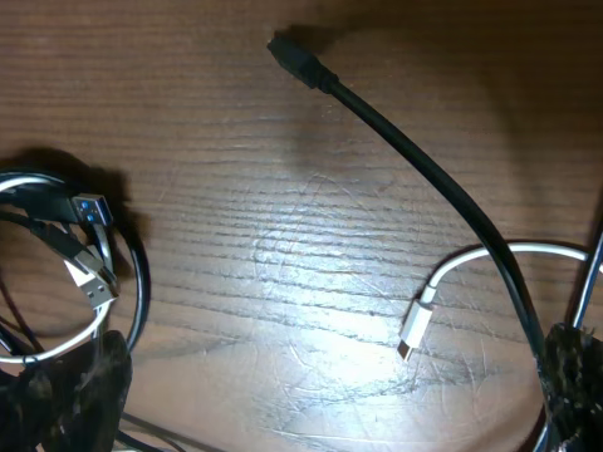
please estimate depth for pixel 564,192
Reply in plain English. Looks like 14 cm.
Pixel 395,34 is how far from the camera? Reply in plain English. 14 cm or so.
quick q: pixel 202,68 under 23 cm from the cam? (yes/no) Yes.
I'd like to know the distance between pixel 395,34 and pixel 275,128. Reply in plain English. Estimated: 5 cm.
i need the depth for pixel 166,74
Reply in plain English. 16 cm or so.
